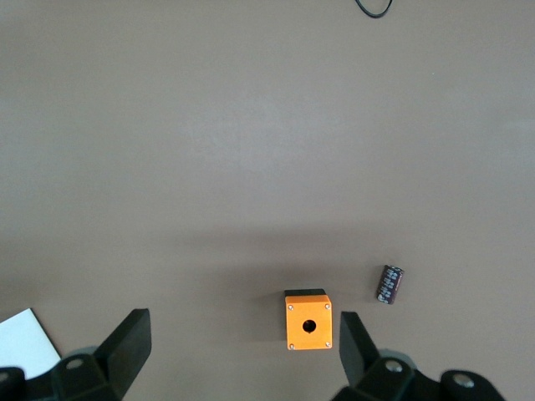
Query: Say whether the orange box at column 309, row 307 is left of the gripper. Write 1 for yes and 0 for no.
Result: 0
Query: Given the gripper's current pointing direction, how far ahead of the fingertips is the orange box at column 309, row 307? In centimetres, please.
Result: 34.1
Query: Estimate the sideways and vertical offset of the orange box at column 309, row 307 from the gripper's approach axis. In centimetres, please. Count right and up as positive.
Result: (7.9, -15.1)
